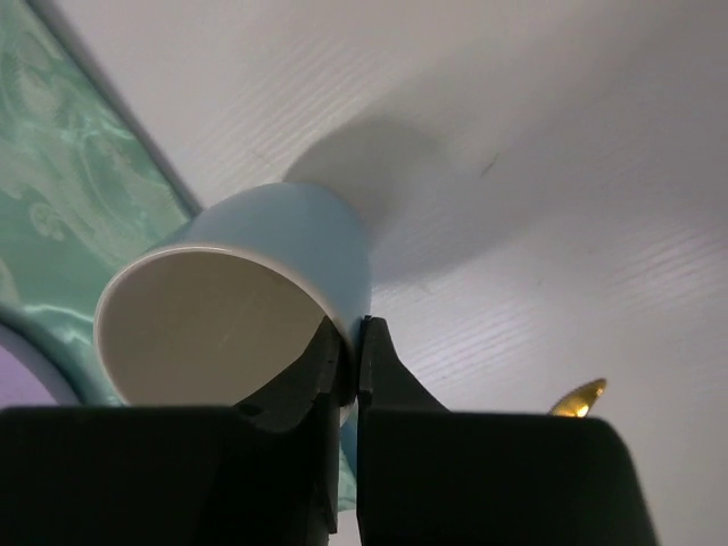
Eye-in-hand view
- camera range to point (294, 147): 215 millimeters.
- Distance (point (216, 269), point (706, 27)): 202 millimeters.
- point (529, 373) z-depth: 229 millimeters.
